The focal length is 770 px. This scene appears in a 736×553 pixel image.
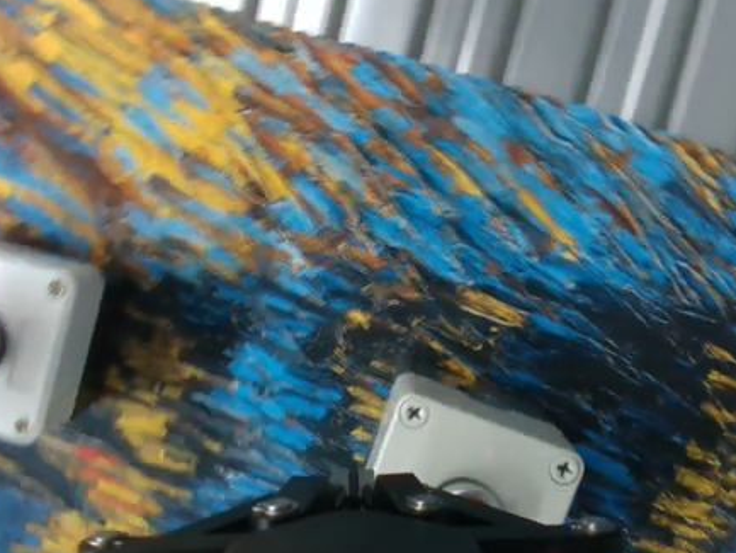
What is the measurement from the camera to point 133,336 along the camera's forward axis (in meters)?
0.37

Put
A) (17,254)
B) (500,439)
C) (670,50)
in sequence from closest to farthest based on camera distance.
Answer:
(500,439), (17,254), (670,50)

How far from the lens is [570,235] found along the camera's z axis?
1.198 ft

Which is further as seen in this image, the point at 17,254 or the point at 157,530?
the point at 157,530

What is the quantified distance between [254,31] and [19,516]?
0.26m

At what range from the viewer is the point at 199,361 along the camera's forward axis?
374 millimetres

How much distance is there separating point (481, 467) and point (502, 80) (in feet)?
0.59

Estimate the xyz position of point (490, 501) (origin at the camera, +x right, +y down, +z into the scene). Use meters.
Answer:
(0.045, 0.082, 0.282)

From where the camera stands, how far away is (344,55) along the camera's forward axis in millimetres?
361

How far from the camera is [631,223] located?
36.4cm

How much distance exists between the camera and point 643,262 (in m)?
0.36

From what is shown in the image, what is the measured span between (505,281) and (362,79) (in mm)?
117

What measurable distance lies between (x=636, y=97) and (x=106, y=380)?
0.943 ft

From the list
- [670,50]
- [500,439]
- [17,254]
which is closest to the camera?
[500,439]

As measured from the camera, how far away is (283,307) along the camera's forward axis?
1.217 ft

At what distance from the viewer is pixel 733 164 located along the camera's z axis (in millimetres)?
359

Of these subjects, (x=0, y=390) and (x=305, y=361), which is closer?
(x=0, y=390)

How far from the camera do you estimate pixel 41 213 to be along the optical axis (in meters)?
0.37

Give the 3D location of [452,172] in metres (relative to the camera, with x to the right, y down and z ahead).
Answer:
(0.040, -0.049, 0.364)

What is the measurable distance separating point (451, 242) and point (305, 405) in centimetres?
10.6

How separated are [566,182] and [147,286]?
0.21m

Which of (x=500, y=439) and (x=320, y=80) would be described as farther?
(x=320, y=80)

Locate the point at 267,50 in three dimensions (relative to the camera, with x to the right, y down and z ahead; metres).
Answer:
(-0.047, -0.107, 0.362)
